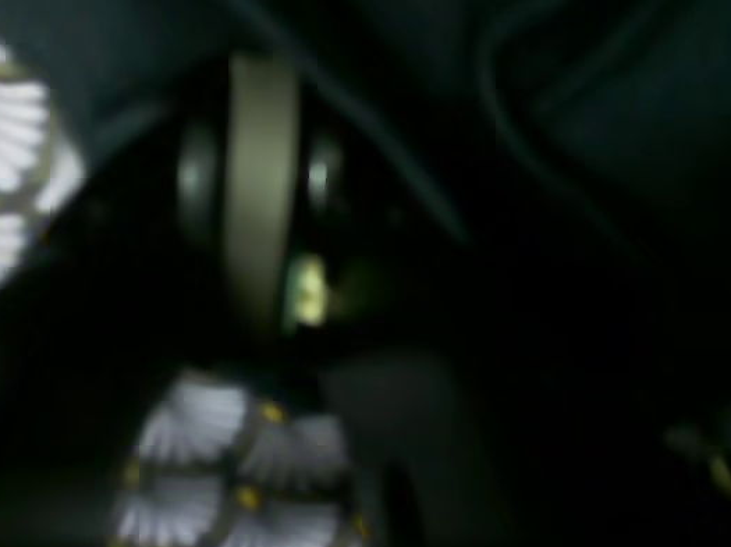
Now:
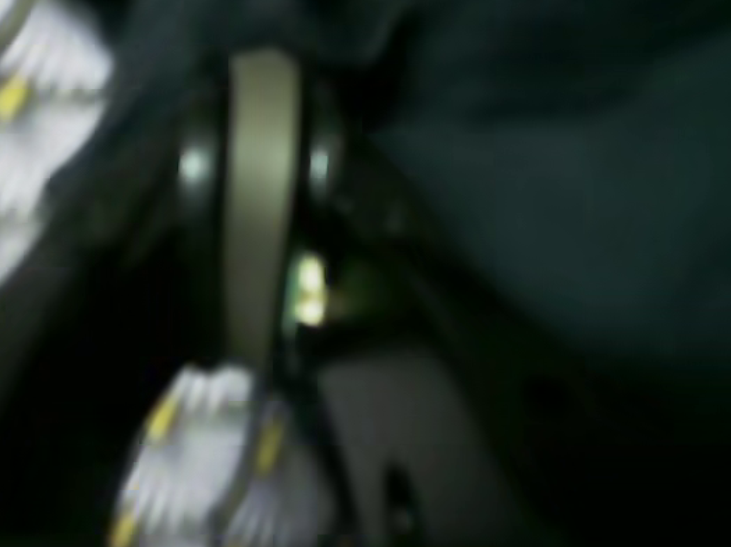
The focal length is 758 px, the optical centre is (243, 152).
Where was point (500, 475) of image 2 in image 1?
on the gripper
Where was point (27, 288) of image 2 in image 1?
on the gripper
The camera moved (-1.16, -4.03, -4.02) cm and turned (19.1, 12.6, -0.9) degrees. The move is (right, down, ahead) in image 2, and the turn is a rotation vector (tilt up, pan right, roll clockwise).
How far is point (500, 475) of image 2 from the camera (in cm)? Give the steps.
Same point in image 1: it moves with the camera, so can't triangulate
Estimated depth ≈ 5.6 cm
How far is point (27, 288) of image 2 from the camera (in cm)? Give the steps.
Same point in image 1: it moves with the camera, so can't triangulate
Estimated depth ≈ 7.5 cm
